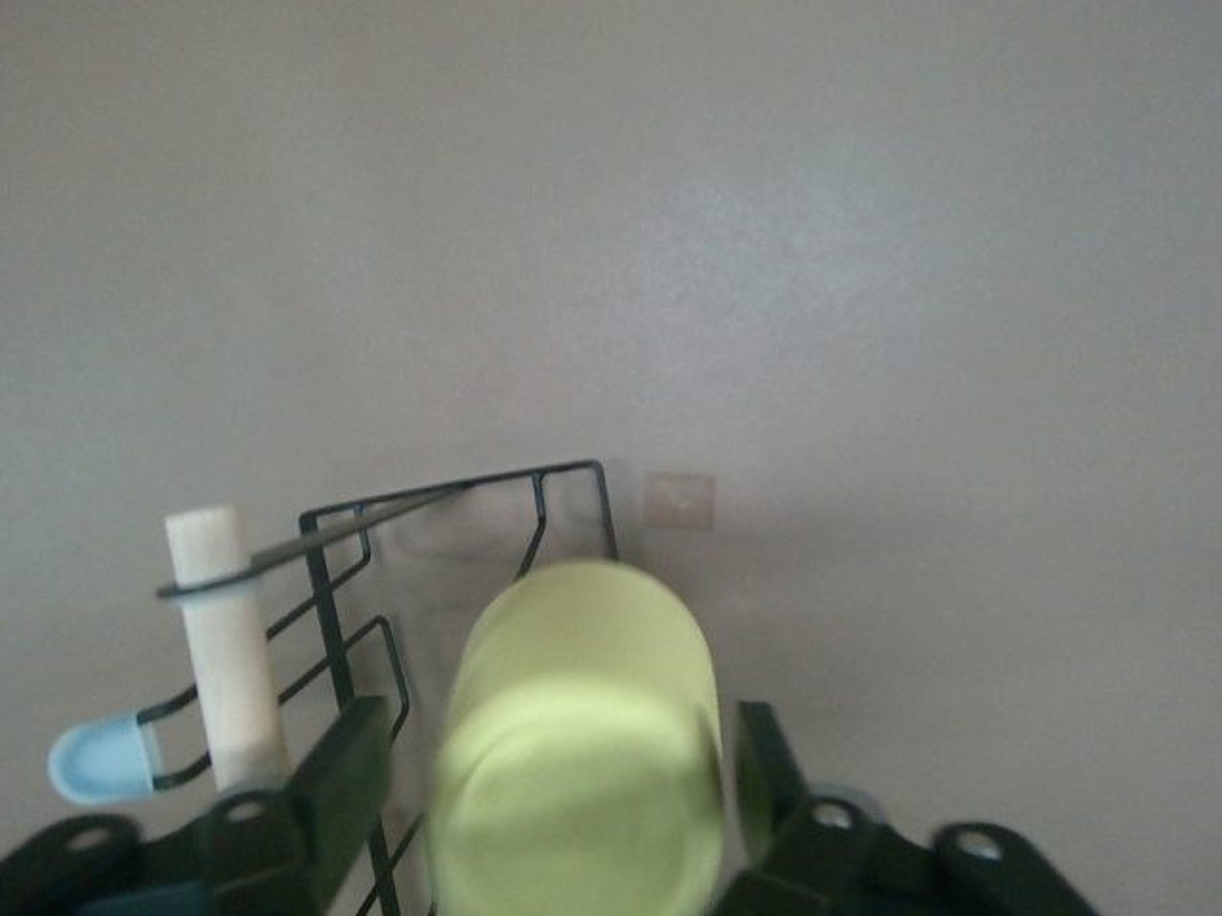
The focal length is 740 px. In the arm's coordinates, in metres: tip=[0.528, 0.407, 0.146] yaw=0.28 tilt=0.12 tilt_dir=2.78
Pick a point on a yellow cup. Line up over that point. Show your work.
Yellow cup: pixel (575, 792)
Where the gripper would land: (567, 729)
Gap right in the image ≈ 0.008 m
Gap up in the image ≈ 0.006 m (as if seen from straight overhead; perspective puts the point's pixel below the landing spot)
Image right, in the arm's axes = (cos(yaw), sin(yaw)) = (cos(0.28), sin(0.28)) = (0.961, 0.276)
Image up, in the arm's axes = (-sin(yaw), cos(yaw)) = (-0.276, 0.961)
Move = gap right * image right + gap up * image up = 0.008 * (0.961, 0.276) + 0.006 * (-0.276, 0.961) = (0.006, 0.008) m
New position = tip + move = (0.528, 0.407) + (0.006, 0.008) = (0.534, 0.415) m
Distance to move = sqrt(0.006^2 + 0.008^2) = 0.010 m
Lined up before the move (within 0.02 m)? 0.010 < 0.02, so yes
